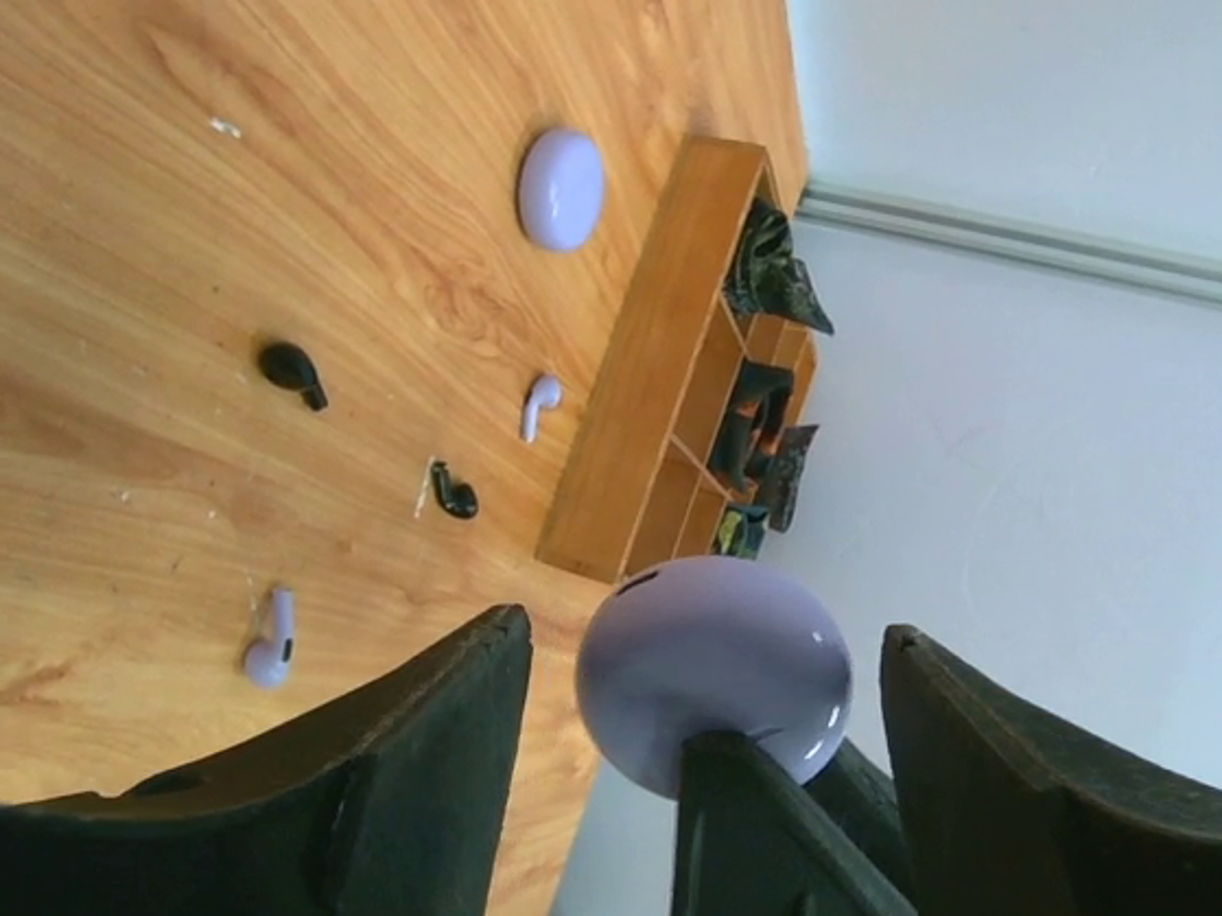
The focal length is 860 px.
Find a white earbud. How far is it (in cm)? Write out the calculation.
Position in the image: (267, 656)
Edge pixels: (262, 687), (282, 588)
Size in the image = √((282 − 262)² + (687 − 588)²) = 101 px
Actual size ≈ 3.3 cm
Distance from the camera = focal length × actual size ÷ size in the image = 860 × 3.3 ÷ 101 = 28.1 cm
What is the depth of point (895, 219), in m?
0.82
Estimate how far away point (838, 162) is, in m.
0.79
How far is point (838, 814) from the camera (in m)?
0.18
